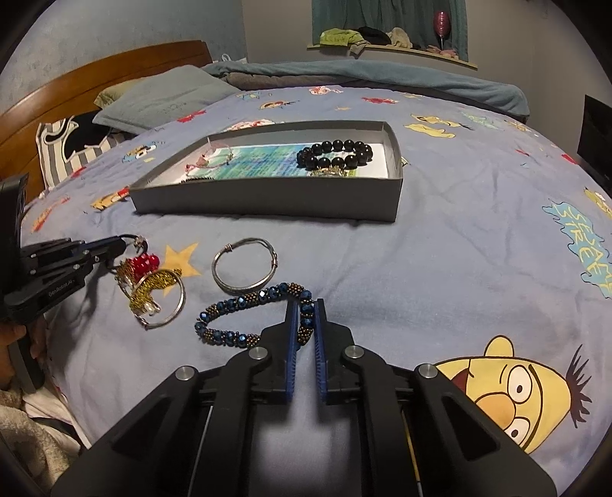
Does the spot at pixel 276,247 appear closer to the camera than the spot at pixel 352,444 in this picture? True or false?
Answer: false
From the camera, how far is the spot at pixel 148,340, in cm? Tell me briefly.
Answer: Looks like 12.6 centimeters.
What is the distance between the camera and the spot at pixel 337,434, in cm? Tell me briefly.
Answer: Somewhere near 8.0 centimeters.
Depth estimate for the spot at pixel 186,129, please. I need it in cm. Tell me briefly.
Answer: Roughly 54.5 centimeters from the viewpoint.
How far away from the viewer does the spot at pixel 433,155 sit, in cm? Tell me briefly.
Answer: Depth: 26.6 centimeters.
At what distance from the camera does the spot at pixel 159,160 appear, in cm? Answer in a sentence.
Answer: That's 38.5 centimeters.
